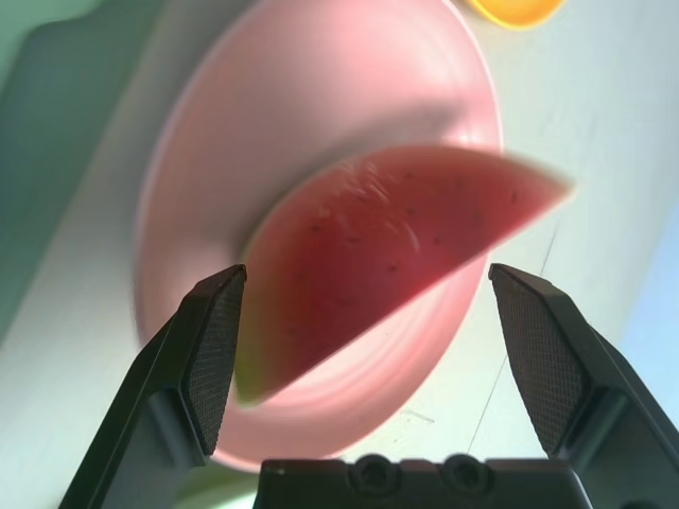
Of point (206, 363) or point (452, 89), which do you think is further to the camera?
point (452, 89)

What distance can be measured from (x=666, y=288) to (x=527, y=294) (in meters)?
0.652

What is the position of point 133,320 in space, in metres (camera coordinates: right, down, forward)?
(-0.064, 0.021, 0.133)

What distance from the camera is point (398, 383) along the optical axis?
0.775 ft

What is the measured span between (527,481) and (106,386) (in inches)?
4.99

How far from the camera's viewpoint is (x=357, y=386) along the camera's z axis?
22.0 centimetres

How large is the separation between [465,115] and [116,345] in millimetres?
192

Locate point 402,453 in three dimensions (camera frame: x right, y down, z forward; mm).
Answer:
(45, 129, 270)

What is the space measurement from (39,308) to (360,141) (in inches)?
5.11

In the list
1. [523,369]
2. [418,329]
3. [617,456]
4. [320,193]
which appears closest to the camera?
[617,456]

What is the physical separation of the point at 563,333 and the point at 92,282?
126 millimetres

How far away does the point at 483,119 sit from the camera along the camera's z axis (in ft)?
0.745

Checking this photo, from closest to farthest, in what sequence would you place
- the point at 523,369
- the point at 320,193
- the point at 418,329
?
1. the point at 523,369
2. the point at 320,193
3. the point at 418,329

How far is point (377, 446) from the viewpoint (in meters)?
0.247

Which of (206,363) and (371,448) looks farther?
(371,448)

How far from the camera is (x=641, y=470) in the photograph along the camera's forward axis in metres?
0.070

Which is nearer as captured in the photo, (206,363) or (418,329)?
(206,363)

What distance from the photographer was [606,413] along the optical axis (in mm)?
76

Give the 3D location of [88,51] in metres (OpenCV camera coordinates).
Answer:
(-0.064, -0.053, 0.107)

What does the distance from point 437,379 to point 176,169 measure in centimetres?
21.5

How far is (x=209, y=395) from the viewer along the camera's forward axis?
3.53 inches

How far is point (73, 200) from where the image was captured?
11.5 centimetres

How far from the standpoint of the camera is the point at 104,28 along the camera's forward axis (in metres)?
0.108
